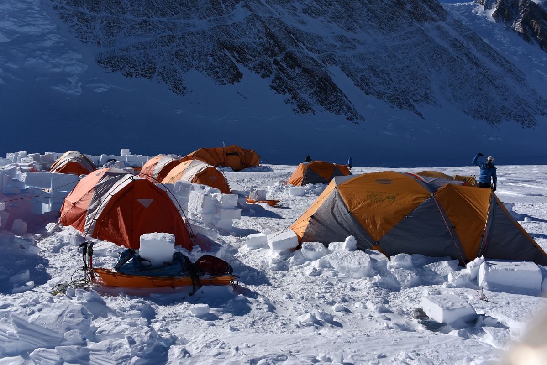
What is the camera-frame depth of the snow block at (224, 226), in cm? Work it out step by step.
Edge pixels: (214, 224), (232, 224)
Real span across the view ≈ 36.7 cm
Span in the image = 232 − 214 = 18 px
Focal length ≈ 390 px
Distance = focal length × real span / span in the image = 390 × 36.7 / 18 = 795.2 cm
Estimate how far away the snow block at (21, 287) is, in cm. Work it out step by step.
Edge pixels: (11, 291), (34, 284)
Real span across the view ≈ 26.6 cm
Span in the image = √((34 − 11)² + (291 − 284)²) = 24 px
Distance = focal length × real span / span in the image = 390 × 26.6 / 24 = 432.2 cm
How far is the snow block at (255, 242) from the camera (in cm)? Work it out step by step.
Edge pixels: (245, 241), (267, 241)
Real span across the view ≈ 36.3 cm
Span in the image = 267 − 245 = 22 px
Distance = focal length × real span / span in the image = 390 × 36.3 / 22 = 643.5 cm
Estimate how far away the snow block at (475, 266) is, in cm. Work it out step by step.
Edge pixels: (481, 256), (471, 280)
Real span across the view ≈ 33.4 cm
Span in the image = √((481 − 471)² + (280 − 256)²) = 26 px
Distance = focal length × real span / span in the image = 390 × 33.4 / 26 = 501.0 cm
